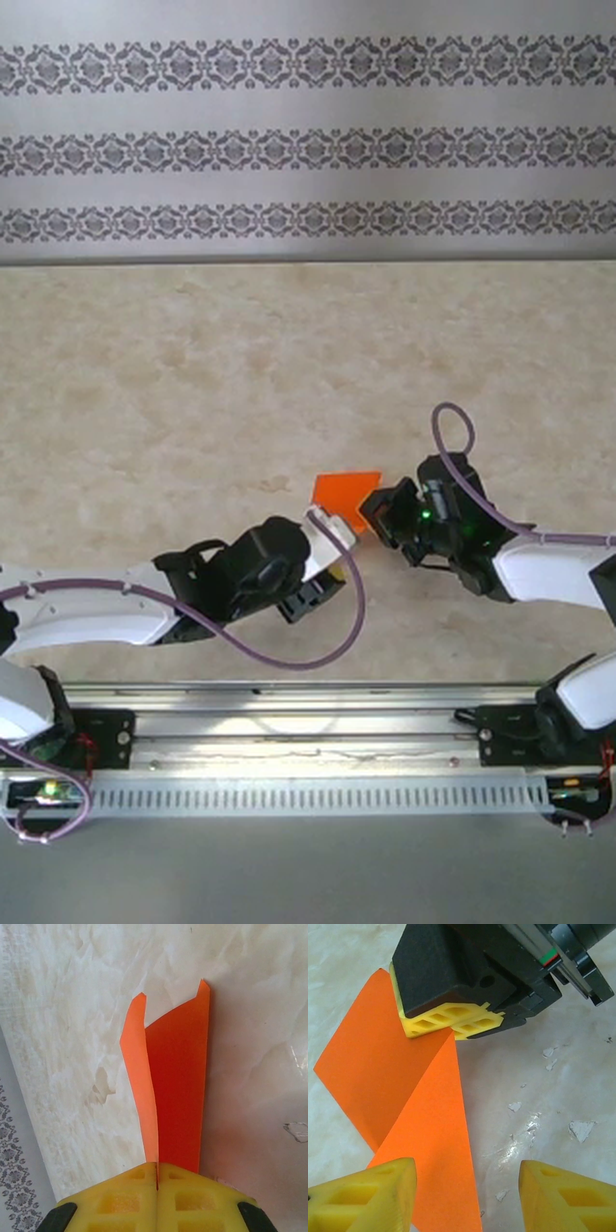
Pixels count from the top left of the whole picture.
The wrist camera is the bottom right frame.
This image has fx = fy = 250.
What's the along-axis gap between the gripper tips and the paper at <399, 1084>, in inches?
About 2.4 inches, forward only.

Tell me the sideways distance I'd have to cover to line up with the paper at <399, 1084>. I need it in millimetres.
Probably 40 millimetres left.

